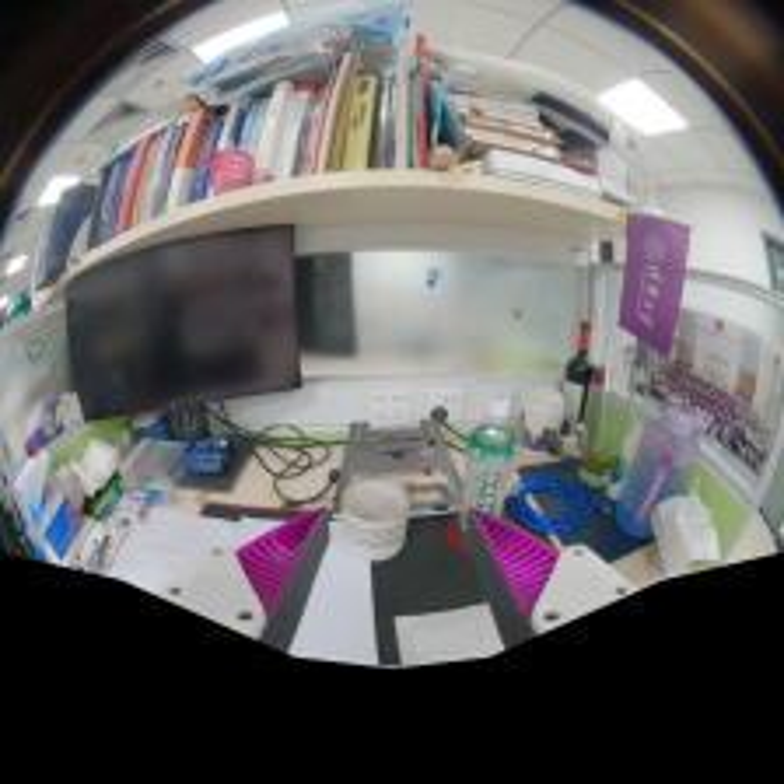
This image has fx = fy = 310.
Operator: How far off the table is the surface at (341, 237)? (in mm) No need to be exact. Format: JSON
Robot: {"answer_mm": 444}
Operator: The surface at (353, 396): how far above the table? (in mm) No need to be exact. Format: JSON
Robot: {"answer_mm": 115}
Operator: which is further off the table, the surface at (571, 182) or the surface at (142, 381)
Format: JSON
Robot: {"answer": "surface at (571, 182)"}
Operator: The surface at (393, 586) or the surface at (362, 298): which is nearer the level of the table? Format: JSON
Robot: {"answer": "surface at (393, 586)"}
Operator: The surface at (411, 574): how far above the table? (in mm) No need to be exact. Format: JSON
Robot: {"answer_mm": 0}
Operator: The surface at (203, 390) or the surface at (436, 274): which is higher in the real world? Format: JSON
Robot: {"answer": "surface at (436, 274)"}
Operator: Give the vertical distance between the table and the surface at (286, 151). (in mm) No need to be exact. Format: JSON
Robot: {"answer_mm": 565}
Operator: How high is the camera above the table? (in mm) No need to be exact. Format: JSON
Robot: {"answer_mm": 343}
